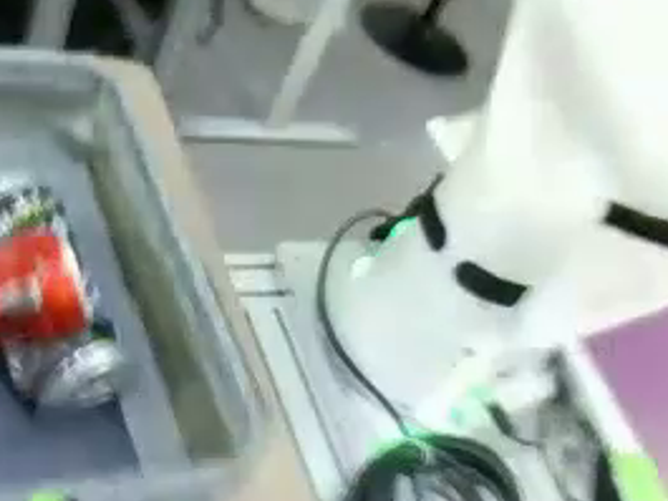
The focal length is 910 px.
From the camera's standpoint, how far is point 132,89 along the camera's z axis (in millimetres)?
659

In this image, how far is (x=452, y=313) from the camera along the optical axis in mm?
675

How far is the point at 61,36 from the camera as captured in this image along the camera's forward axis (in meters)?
1.615

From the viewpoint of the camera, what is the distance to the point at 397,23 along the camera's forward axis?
2.754 m

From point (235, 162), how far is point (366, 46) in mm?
776

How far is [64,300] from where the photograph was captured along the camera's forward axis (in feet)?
1.345

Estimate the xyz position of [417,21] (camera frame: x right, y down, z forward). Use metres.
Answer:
(0.261, -0.681, 2.682)

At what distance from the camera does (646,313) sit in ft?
2.886

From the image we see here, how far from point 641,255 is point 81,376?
2.110 ft

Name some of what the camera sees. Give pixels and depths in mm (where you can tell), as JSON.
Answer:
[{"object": "dark can", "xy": [18, 217]}, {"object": "basket", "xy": [200, 388], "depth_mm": 450}]

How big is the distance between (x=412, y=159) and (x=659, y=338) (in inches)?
59.01

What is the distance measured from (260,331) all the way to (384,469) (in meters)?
0.162

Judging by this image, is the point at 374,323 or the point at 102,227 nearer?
the point at 102,227

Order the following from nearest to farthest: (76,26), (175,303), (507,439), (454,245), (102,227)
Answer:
(175,303)
(102,227)
(454,245)
(507,439)
(76,26)

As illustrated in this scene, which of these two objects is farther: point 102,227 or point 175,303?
point 102,227

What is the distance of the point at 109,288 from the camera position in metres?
0.510

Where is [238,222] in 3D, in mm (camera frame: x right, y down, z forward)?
(-199, -58, 1908)

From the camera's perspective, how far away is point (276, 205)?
1989 mm
